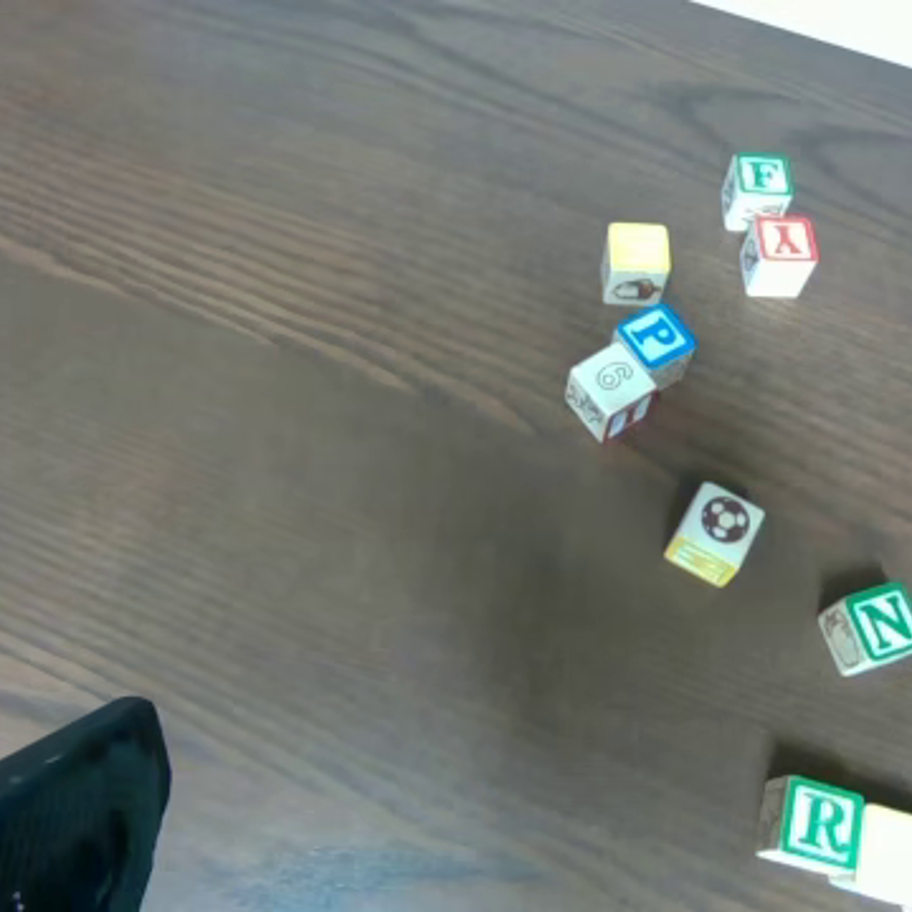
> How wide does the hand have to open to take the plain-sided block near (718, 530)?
around 2.9cm
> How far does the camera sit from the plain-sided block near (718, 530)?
around 35.4cm
